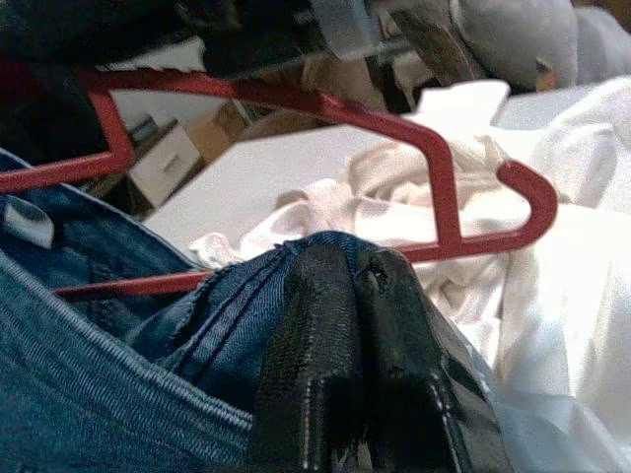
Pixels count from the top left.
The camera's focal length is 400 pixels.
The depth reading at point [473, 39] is 29.2 inches.
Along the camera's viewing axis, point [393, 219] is 10.4 inches out.
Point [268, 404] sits 2.3 inches from the camera.
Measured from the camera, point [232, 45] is 3.9 inches away.
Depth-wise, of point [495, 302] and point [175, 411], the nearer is point [175, 411].
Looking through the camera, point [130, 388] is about 3.4 inches away.
